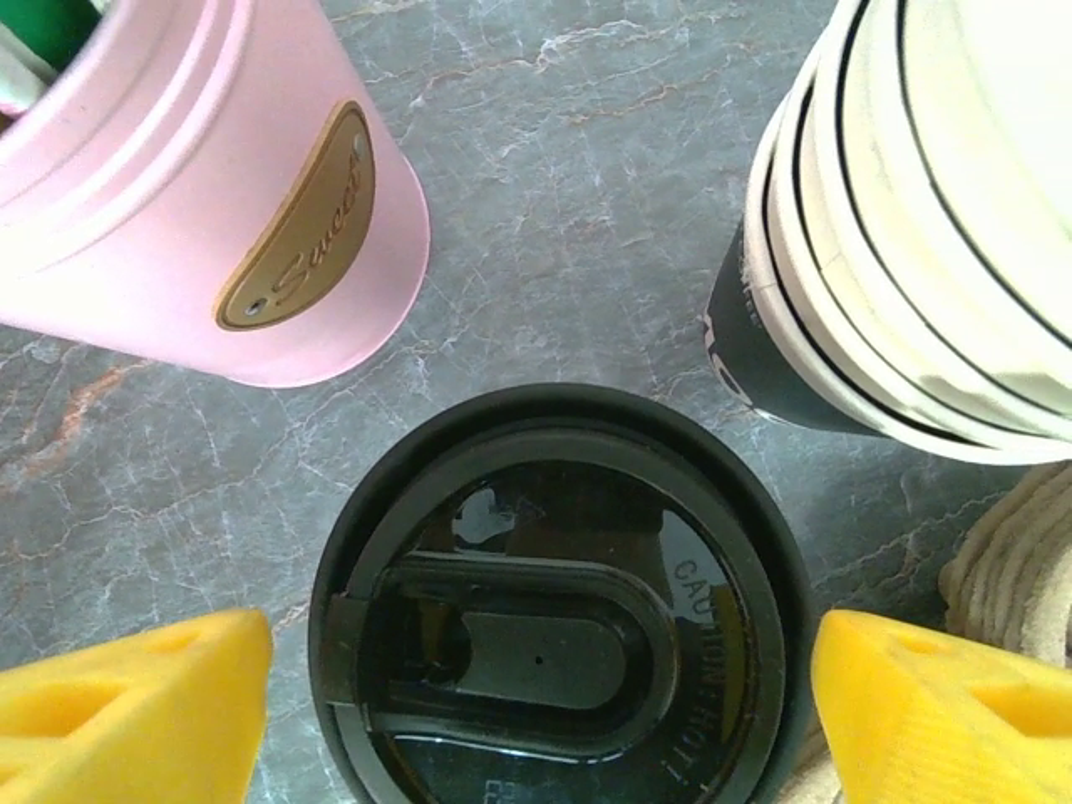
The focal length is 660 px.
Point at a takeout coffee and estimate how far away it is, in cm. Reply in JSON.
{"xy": [553, 603], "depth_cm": 10.3}
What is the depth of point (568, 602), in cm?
10.3
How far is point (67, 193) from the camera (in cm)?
8.9
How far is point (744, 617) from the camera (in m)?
0.102
